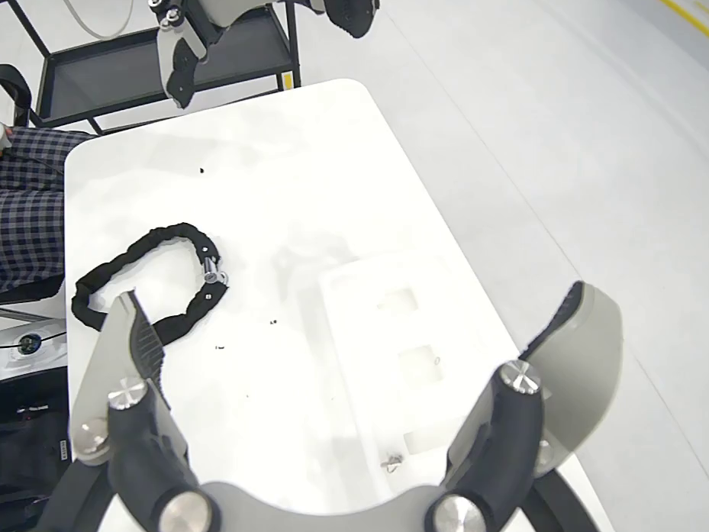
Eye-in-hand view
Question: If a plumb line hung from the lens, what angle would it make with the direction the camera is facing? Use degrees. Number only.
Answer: 26

